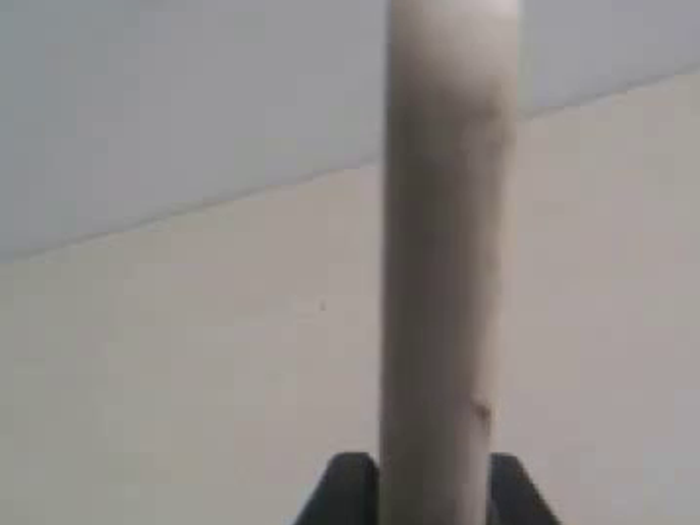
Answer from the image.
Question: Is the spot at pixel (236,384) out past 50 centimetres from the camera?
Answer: no

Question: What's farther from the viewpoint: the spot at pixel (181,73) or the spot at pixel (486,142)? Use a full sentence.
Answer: Between the spot at pixel (486,142) and the spot at pixel (181,73), the one that lies farther from the camera is the spot at pixel (181,73).

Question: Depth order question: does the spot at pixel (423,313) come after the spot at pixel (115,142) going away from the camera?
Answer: no

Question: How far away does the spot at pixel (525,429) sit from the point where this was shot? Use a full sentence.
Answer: In this image, the depth of the spot at pixel (525,429) is roughly 31.9 centimetres.

